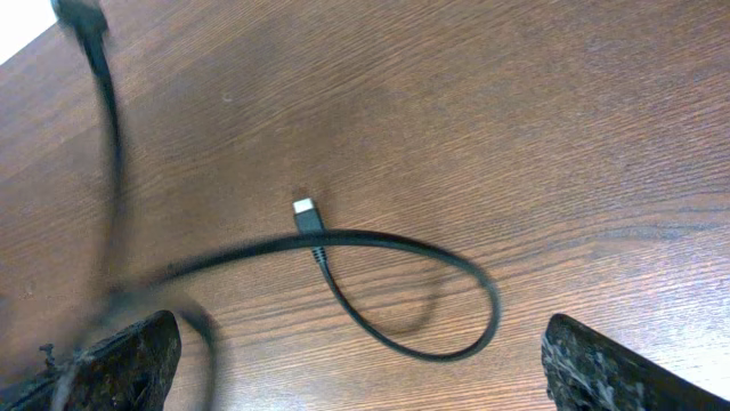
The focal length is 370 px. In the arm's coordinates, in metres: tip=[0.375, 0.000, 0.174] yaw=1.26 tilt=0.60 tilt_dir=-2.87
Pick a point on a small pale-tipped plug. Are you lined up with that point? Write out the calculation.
Small pale-tipped plug: at (303, 211)
Spot straight below the gripper: (452, 268)
Error right in the picture: about -0.121 m
Error up in the picture: about 0.041 m
Picture right, in the arm's axes = (cos(yaw), sin(yaw)) = (cos(1.26), sin(1.26)) = (0.306, 0.952)
Picture up, in the arm's axes = (-sin(yaw), cos(yaw)) = (-0.952, 0.306)
Move = error right * picture right + error up * picture up = -0.121 * (0.306, 0.952) + 0.041 * (-0.952, 0.306) = (-0.076, -0.103) m
New position = tip + move = (0.375, 0.000) + (-0.076, -0.103) = (0.299, -0.103) m
Length of the move = sqrt((-0.076)^2 + (-0.103)^2) = 0.128 m
Lined up (within 0.02 m)? 0.128 >= 0.02, so no
